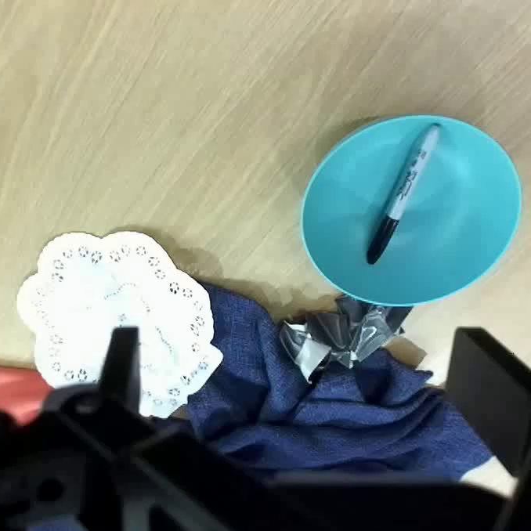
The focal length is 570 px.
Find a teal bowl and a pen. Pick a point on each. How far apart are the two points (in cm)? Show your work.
Teal bowl: pixel (456, 225), depth ≈ 51.8 cm
Pen: pixel (425, 146), depth ≈ 47.6 cm
Gap across the image ≈ 7.7 cm
Depth gap = 51.8 − 47.6 = 4.2 cm
Distance = √(gap across the image² + depth gap²) = √(7.7² + 4.2²) = 8.8 cm
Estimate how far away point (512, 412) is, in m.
0.129
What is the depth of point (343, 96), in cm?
49.1
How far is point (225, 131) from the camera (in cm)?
52.1
